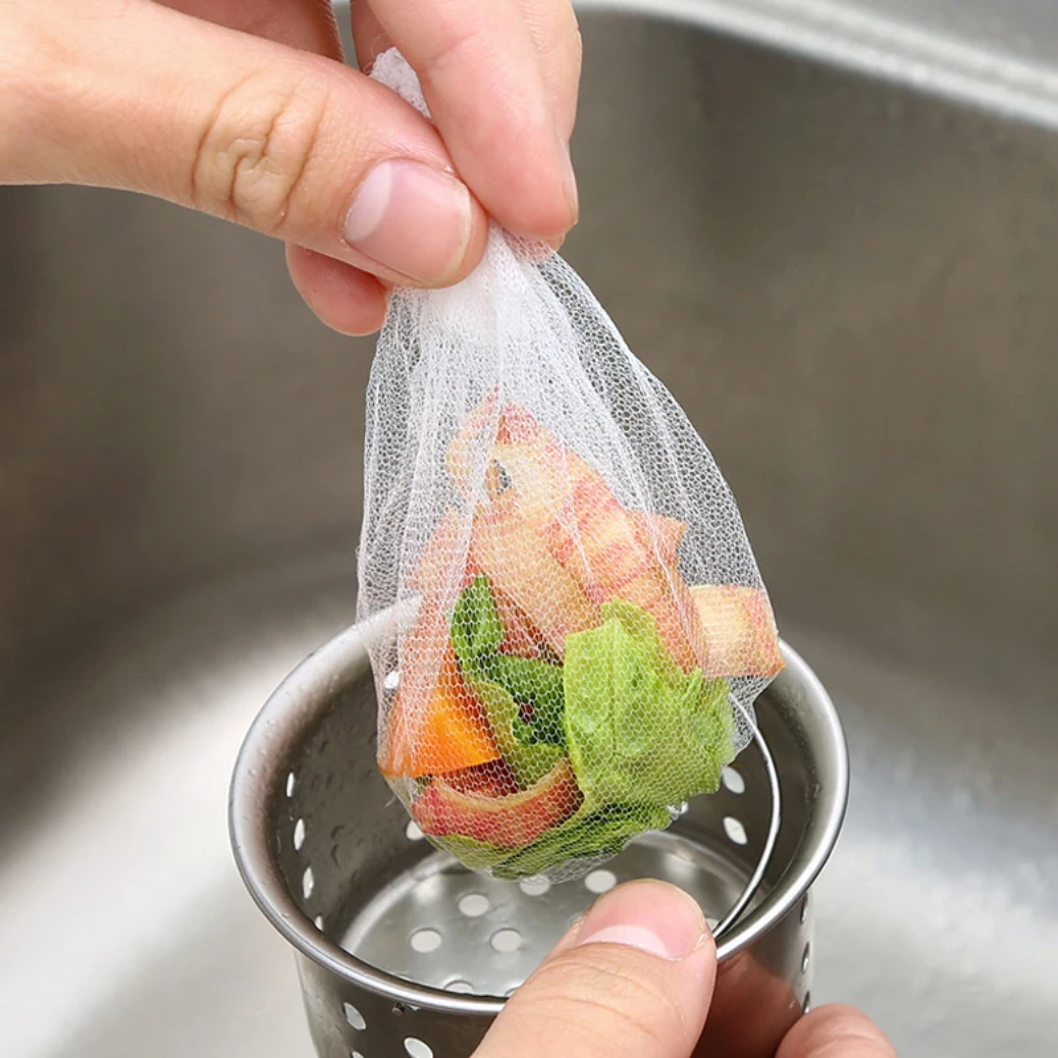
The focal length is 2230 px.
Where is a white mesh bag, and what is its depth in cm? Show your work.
Pixel: (544, 574)
Endpoints: (392, 52), (597, 858)
Size in the image = √((597 − 392)² + (858 − 52)²) = 832 px
Real size ≈ 10.3 cm
Depth = focal length × real size / size in the image = 2230 × 10.3 / 832 = 27.6 cm
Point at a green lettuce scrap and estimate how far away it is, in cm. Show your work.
Pixel: (597, 725)
Endpoints: (454, 648), (710, 791)
Size in the image = √((710 − 454)² + (791 − 648)²) = 293 px
Real size ≈ 3.6 cm
Depth = focal length × real size / size in the image = 2230 × 3.6 / 293 = 27.4 cm
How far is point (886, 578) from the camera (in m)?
0.392
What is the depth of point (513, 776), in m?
0.274
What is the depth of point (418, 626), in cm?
28.0
